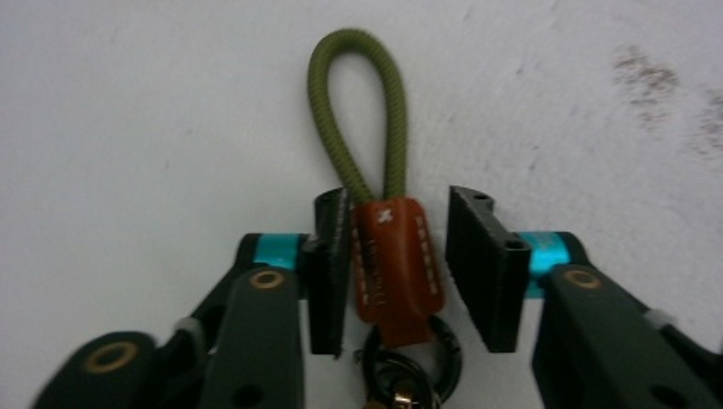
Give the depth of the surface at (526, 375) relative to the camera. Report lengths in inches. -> Close to 4.0in.
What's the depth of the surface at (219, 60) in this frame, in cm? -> Roughly 14.1cm from the viewpoint.
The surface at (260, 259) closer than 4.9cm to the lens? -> no
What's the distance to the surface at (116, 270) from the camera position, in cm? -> It's roughly 12.7cm from the lens.
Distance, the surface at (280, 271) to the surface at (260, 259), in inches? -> That's roughly 0.4in.
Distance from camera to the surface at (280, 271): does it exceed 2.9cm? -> yes
